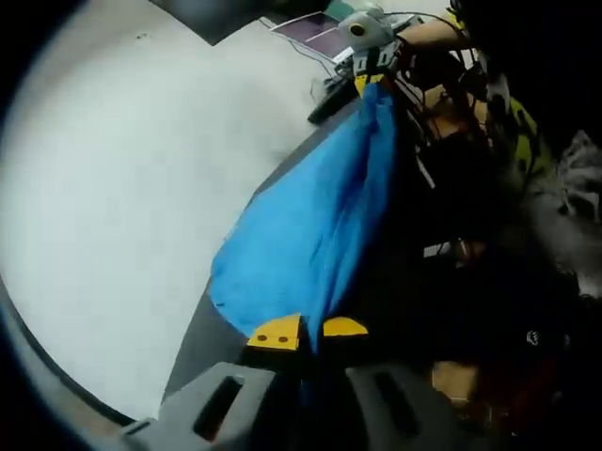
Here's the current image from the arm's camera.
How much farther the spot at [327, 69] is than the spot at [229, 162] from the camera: 76.2 centimeters.
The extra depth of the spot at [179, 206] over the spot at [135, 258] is 15.0 centimeters.
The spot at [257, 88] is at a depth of 104.2 centimeters.
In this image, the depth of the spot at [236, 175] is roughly 84.4 centimeters.
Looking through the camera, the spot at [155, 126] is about 62.5 centimeters away.
